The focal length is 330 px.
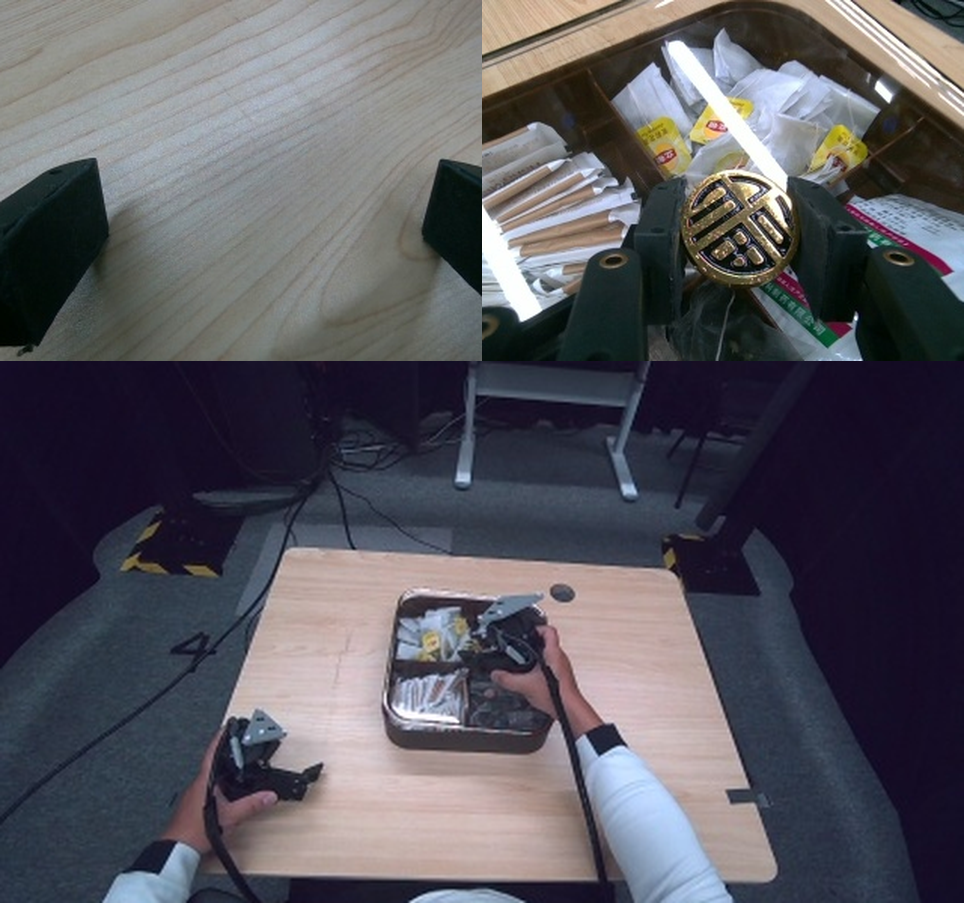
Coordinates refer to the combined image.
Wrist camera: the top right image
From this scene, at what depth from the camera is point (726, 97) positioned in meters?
0.186

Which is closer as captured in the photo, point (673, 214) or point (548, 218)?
point (673, 214)

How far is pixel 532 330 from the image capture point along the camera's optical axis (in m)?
0.059

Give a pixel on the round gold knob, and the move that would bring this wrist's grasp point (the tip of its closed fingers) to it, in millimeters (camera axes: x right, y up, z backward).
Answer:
[738, 227], offset (1, -6, 23)

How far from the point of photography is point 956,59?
0.935 feet

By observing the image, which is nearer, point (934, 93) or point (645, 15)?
point (934, 93)

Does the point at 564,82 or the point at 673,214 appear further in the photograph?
the point at 564,82

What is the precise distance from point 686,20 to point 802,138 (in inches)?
3.84

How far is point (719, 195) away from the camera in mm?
94

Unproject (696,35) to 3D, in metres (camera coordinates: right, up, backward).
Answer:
(-0.016, 0.089, -0.198)

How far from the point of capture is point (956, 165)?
16.6 centimetres

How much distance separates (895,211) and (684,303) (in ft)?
0.372

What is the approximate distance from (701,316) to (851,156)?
0.406 ft

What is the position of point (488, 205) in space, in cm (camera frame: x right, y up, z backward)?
(-11.1, -1.2, -14.9)

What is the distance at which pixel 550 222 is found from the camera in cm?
14.5

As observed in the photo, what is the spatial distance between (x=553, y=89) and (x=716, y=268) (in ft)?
0.449

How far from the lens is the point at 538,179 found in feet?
0.517

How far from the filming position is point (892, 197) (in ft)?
0.601
